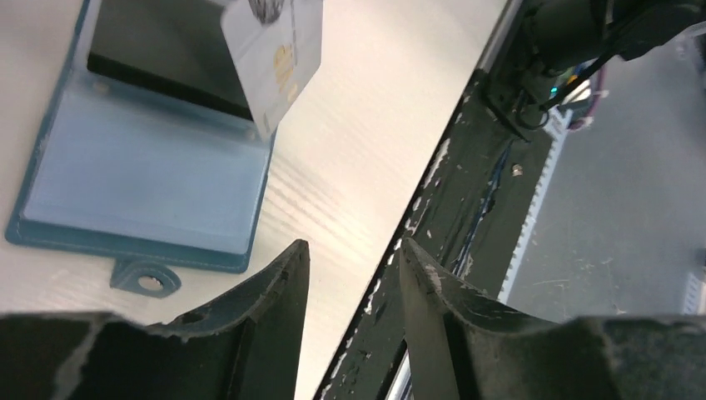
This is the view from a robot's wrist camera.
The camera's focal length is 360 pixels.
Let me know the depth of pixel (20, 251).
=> 157 millimetres.
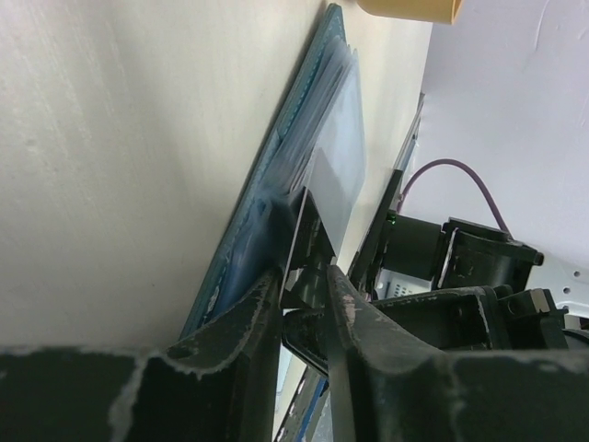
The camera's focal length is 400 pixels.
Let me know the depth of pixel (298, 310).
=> 163 millimetres.
